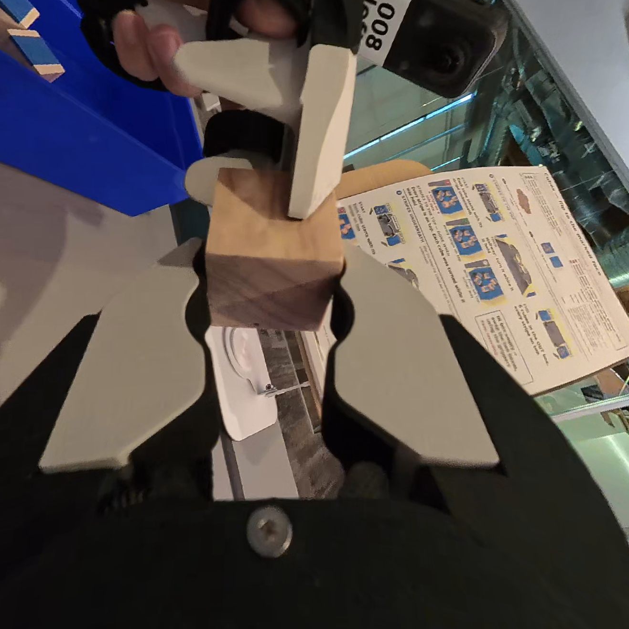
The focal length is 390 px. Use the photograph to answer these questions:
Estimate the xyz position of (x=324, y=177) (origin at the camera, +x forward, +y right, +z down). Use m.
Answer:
(0.112, 0.002, -0.042)

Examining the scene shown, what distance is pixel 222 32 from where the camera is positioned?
5.06 inches

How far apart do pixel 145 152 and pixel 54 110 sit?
77 millimetres

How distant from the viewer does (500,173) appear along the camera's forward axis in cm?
54.4

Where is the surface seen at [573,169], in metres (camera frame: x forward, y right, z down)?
(3.677, 2.356, -1.375)

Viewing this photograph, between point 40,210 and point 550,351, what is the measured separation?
547mm

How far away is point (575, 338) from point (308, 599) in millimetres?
549

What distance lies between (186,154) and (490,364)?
418 mm

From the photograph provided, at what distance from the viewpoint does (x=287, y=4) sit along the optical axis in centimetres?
11.7

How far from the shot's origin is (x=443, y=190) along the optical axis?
0.503 meters

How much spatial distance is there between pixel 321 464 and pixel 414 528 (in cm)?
302.6

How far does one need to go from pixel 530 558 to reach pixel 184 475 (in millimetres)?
49

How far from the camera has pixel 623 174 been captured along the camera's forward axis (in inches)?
97.47

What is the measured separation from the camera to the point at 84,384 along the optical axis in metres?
0.073

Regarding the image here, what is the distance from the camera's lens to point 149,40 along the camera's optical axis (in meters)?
0.143

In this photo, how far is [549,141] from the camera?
387.5 centimetres

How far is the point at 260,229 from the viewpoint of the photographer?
0.108m

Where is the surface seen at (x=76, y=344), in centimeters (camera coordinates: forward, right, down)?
(8.1, -5.3, 0.6)
